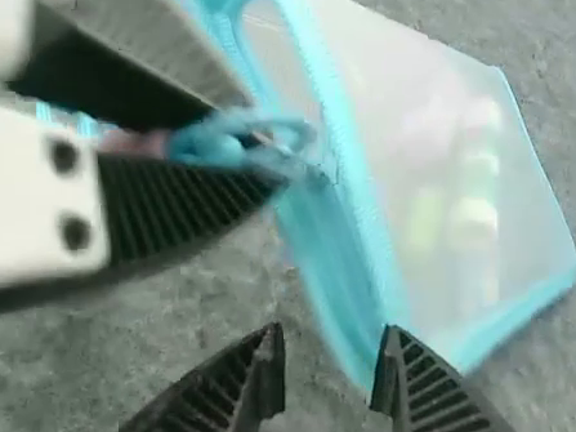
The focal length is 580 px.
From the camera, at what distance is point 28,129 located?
0.091 meters

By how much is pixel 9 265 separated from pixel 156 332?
0.154 m

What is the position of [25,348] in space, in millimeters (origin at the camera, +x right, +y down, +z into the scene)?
(-95, 48, 218)

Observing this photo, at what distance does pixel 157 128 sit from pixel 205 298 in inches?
4.59

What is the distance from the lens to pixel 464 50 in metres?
0.338

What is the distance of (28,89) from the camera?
11.0 centimetres

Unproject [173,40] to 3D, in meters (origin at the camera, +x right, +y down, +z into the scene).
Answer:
(-0.024, -0.036, 0.126)

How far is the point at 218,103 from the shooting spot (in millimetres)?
137

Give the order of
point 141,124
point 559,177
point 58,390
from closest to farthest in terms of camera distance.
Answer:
1. point 141,124
2. point 58,390
3. point 559,177

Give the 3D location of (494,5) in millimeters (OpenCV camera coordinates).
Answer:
(129, -131, 362)

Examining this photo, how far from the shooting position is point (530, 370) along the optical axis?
26.2 centimetres

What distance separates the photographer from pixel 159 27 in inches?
4.87

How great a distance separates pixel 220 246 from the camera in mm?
250

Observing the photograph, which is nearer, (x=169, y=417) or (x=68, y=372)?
(x=169, y=417)

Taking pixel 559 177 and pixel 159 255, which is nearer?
pixel 159 255

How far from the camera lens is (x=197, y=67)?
5.18 inches

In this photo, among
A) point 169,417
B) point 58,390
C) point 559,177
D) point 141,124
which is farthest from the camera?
point 559,177

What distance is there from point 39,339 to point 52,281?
0.470 feet

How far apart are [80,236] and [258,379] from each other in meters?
0.044

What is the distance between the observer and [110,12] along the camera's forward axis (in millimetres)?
114

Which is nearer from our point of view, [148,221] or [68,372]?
[148,221]

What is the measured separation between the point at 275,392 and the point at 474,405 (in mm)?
43

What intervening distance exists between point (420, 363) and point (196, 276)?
0.470ft
